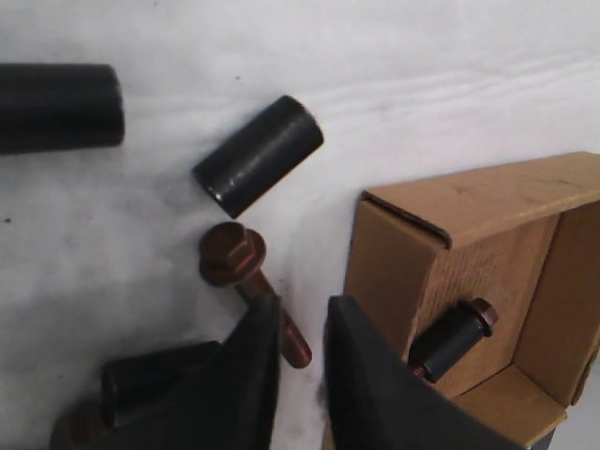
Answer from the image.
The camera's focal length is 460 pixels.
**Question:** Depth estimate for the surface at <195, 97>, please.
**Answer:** The surface at <195, 97> sits about 0.118 metres away.

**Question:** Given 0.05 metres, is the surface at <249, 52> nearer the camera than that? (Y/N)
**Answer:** N.

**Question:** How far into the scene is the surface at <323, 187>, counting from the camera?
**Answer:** Estimated at 0.154 metres.

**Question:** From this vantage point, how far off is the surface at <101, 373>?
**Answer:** The surface at <101, 373> sits about 0.134 metres away.

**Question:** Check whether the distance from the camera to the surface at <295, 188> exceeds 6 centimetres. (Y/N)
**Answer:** Y.

